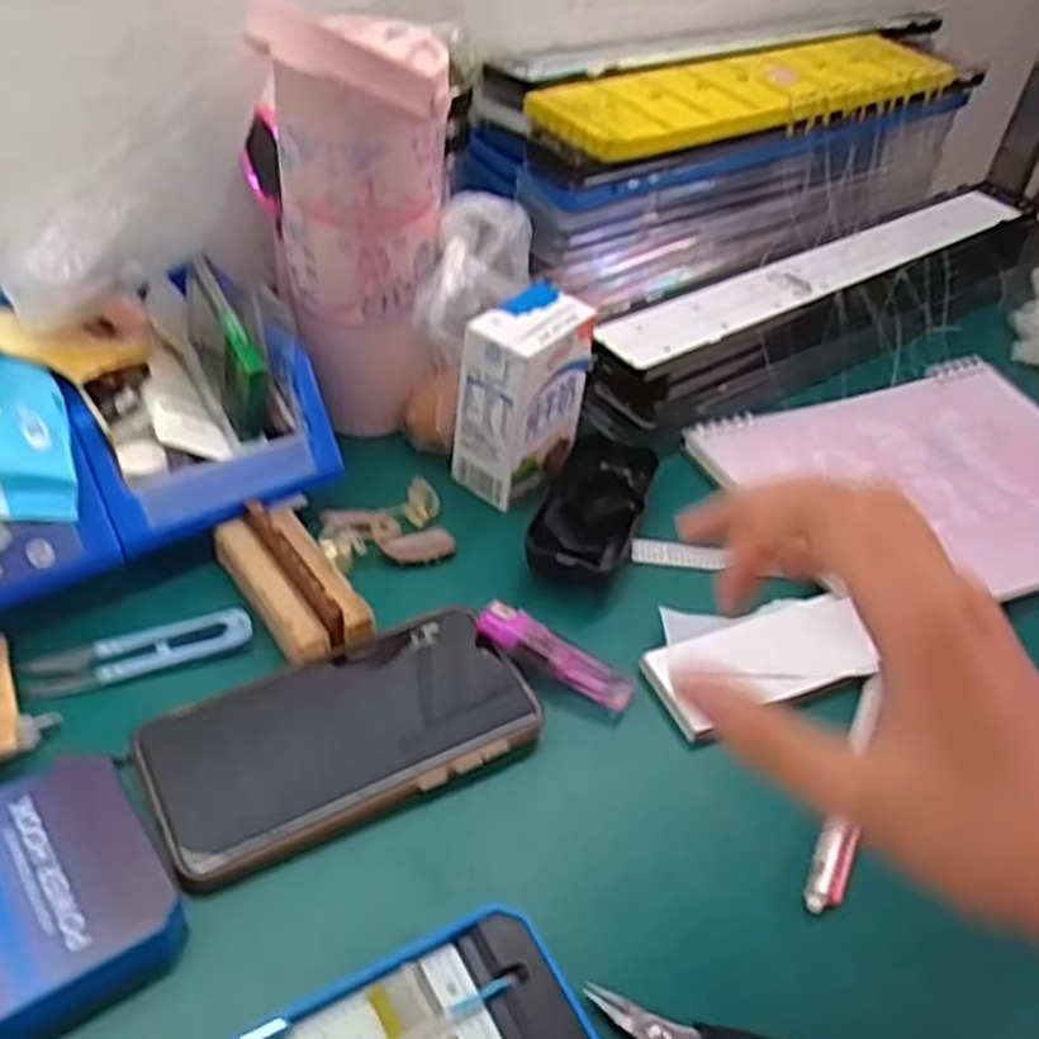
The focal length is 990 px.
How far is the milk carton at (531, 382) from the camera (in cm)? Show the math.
Edges: (537, 282), (502, 512)
Physical size ≈ 12.8 cm
Apparent size = sqrt((537 - 502)^2 + (512 - 282)^2) = 233 px
Depth = focal length * physical size / apparent size = 990 * 12.8 / 233 = 54.4 cm
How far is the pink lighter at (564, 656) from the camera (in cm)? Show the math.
Edges: (482, 610), (628, 705)
Physical size ≈ 8.2 cm
Apparent size = sqrt((628 - 482)^2 + (705 - 610)^2) = 174 px
Depth = focal length * physical size / apparent size = 990 * 8.2 / 174 = 46.7 cm
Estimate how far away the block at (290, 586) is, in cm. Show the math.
Edges: (252, 504), (349, 645)
Physical size ≈ 8.3 cm
Apparent size = sqrt((349 - 252)^2 + (645 - 504)^2) = 171 px
Depth = focal length * physical size / apparent size = 990 * 8.3 / 171 = 48.1 cm
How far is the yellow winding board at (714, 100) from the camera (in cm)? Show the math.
Edges: (531, 131), (947, 61)
Physical size ≈ 29.3 cm
Apparent size = sqrt((947 - 531)^2 + (131 - 61)^2) = 422 px
Depth = focal length * physical size / apparent size = 990 * 29.3 / 422 = 68.7 cm
